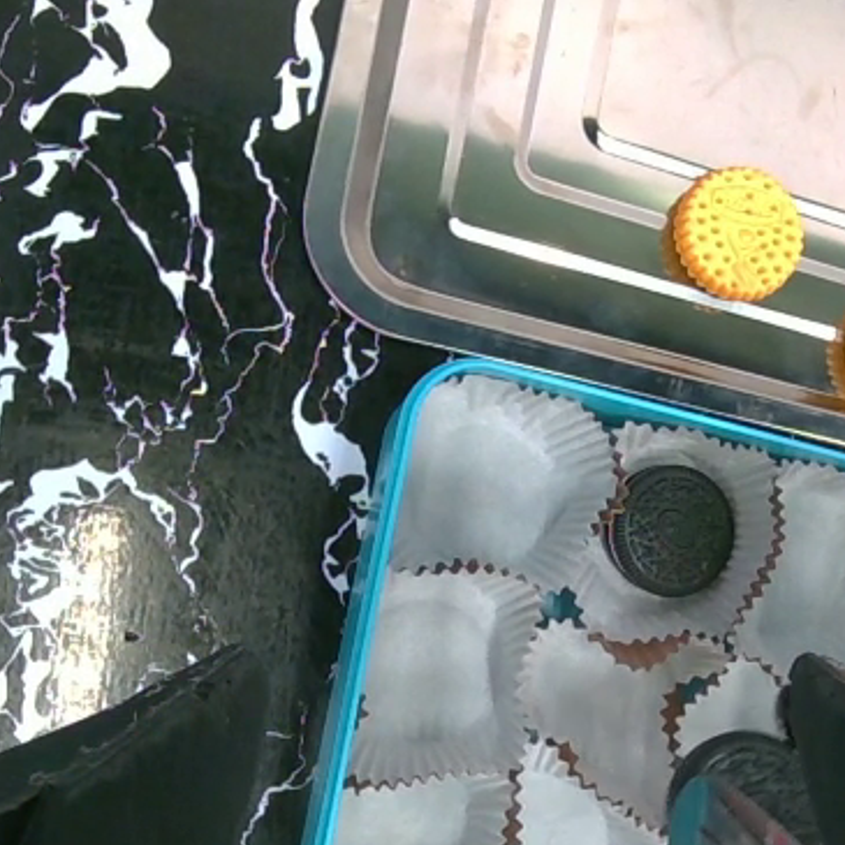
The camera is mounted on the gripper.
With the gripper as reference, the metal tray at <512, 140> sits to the left.
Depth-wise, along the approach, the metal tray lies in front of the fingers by 0.23 m.
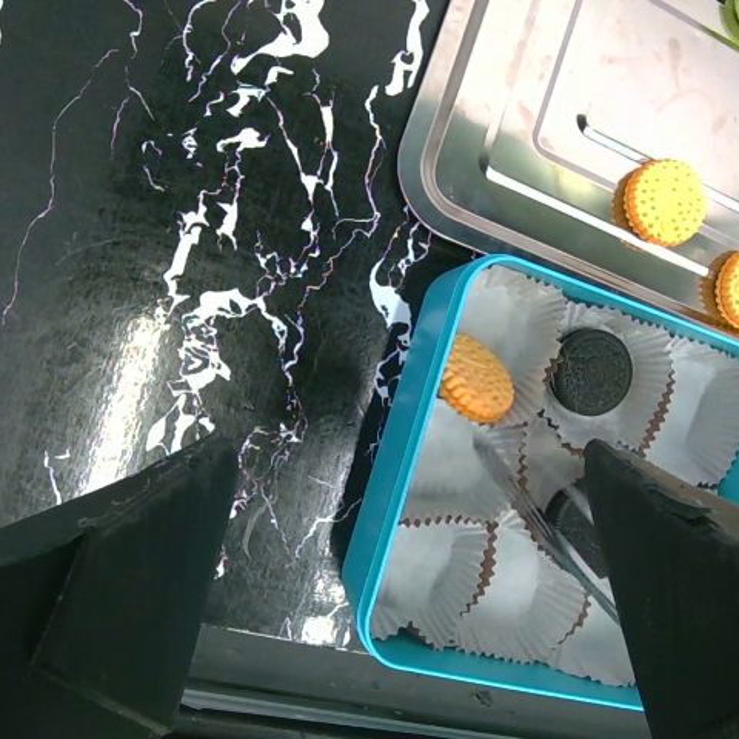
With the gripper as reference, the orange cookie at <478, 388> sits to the right.
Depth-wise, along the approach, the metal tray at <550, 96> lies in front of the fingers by 0.24 m.
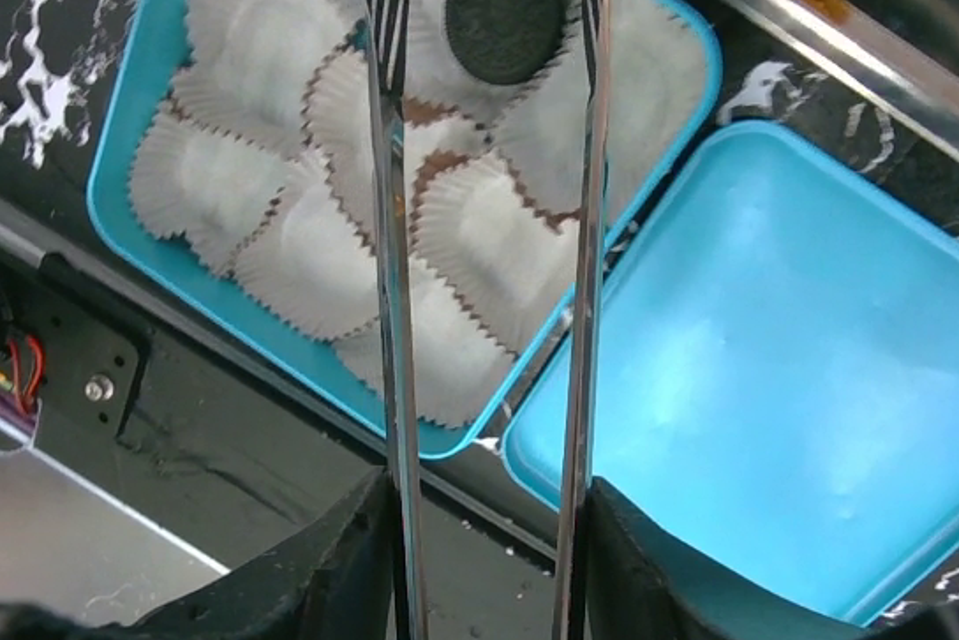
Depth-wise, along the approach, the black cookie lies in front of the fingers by 0.19 m.
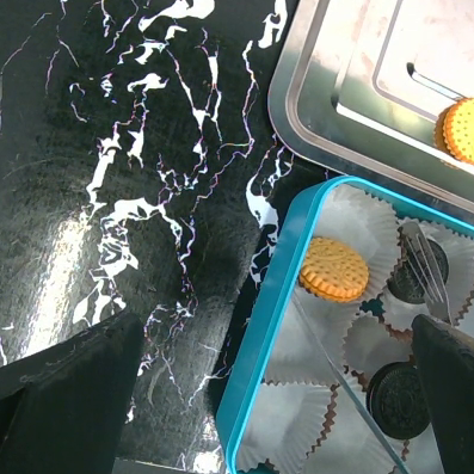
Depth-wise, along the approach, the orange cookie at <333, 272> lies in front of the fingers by 0.10 m.
